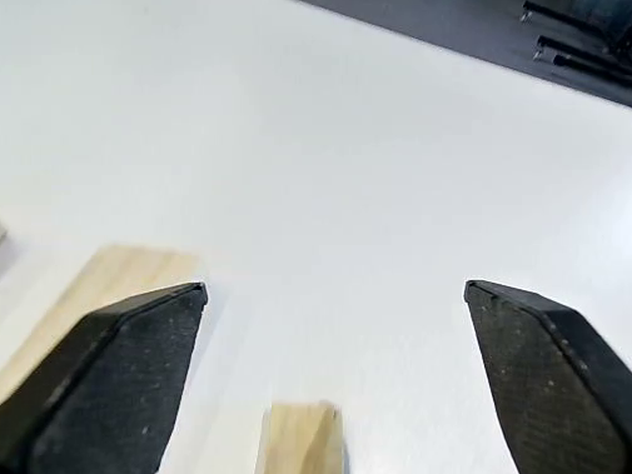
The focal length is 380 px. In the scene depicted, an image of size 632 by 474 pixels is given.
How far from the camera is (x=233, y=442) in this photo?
13.2cm

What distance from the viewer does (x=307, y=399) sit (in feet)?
0.490

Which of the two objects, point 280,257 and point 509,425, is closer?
point 509,425

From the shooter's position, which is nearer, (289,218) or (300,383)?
(300,383)

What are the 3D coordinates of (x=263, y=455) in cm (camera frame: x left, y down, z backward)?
(1.9, 8.0, -13.2)

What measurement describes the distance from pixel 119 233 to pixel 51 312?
0.046m

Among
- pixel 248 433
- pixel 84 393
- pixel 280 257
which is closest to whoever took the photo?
pixel 84 393

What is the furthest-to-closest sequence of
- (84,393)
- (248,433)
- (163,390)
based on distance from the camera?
(248,433)
(163,390)
(84,393)

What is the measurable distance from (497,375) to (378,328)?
95 mm

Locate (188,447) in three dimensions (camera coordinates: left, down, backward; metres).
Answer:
(0.045, 0.074, -0.128)

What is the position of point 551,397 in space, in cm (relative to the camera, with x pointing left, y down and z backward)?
(-4.0, 2.8, -6.2)

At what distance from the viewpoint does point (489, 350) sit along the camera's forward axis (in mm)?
86

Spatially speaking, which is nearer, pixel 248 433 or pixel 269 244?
pixel 248 433

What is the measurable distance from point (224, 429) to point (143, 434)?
0.227 ft

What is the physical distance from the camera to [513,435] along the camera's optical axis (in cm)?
7.2

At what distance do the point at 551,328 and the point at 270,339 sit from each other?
117 millimetres

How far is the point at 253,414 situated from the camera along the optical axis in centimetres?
13.9

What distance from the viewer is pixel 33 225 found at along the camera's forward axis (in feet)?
0.583

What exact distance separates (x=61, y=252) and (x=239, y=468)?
0.121m

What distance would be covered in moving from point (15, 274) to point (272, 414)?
12.1 cm

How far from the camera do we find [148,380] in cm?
7.5

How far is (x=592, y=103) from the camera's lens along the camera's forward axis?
1.312 feet

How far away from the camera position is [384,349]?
168mm
